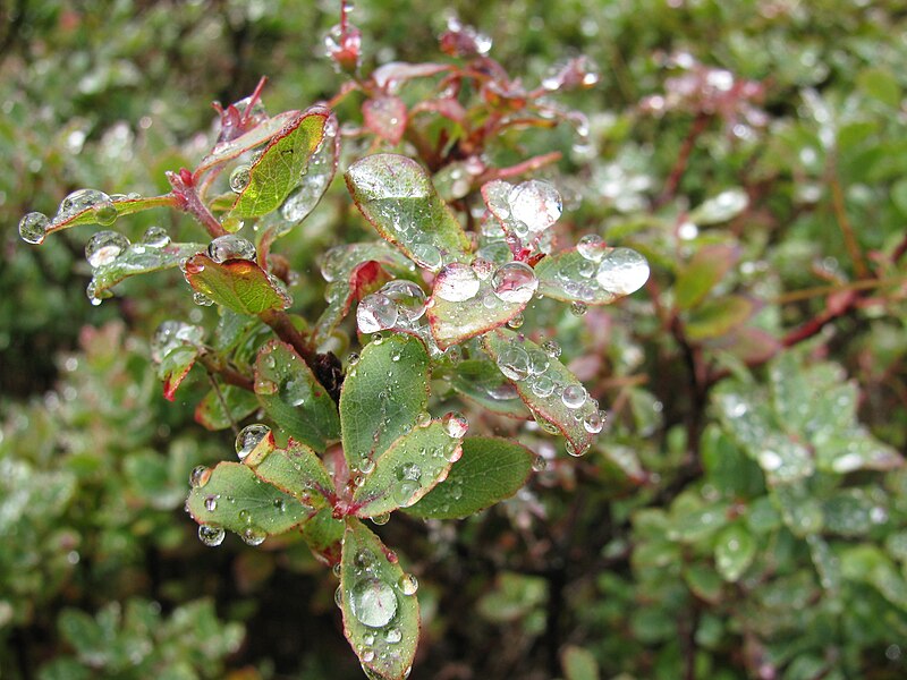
[request] Camera distance of the large water droplet located at (535, 204)? Measure in millimeters. Just the number.
[reply] 132
[request] In three-dimensional space, how far apart are the reflective water bead located at (622, 271) and the green leaf located at (382, 397)? Measure in millimeters. Just the number.
[reply] 30
[request] Which is farther out, the surface at (386, 470) or the surface at (236, 364)?
[reply] surface at (236, 364)
